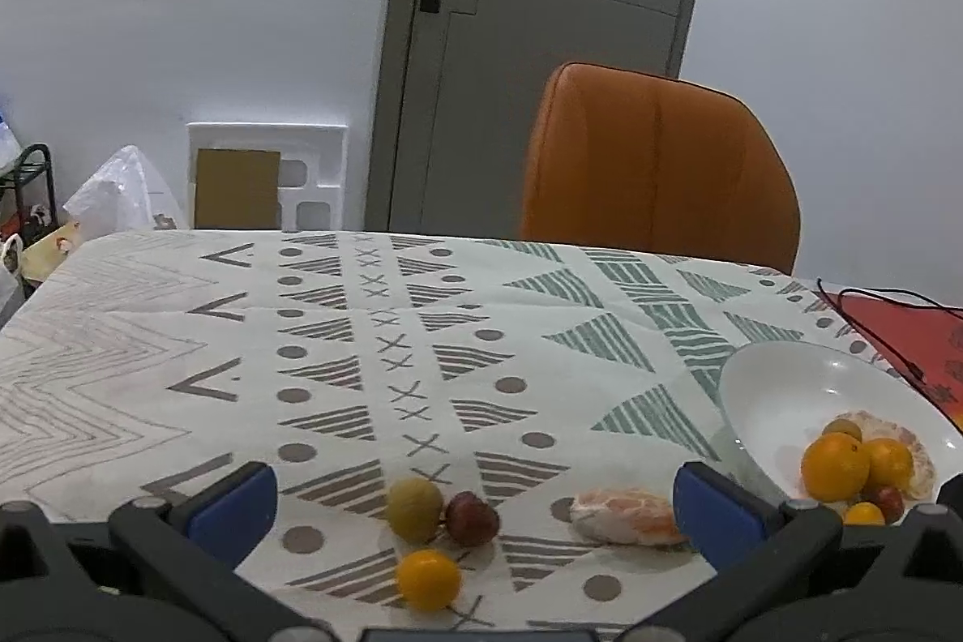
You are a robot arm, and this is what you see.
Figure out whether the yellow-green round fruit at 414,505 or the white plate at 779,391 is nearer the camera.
The yellow-green round fruit.
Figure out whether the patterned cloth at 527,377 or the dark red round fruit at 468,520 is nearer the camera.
The dark red round fruit.
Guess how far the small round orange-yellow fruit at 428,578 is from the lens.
0.215 meters.
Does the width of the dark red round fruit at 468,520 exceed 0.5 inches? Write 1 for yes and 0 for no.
1
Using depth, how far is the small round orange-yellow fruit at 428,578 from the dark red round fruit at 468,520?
0.036 meters.
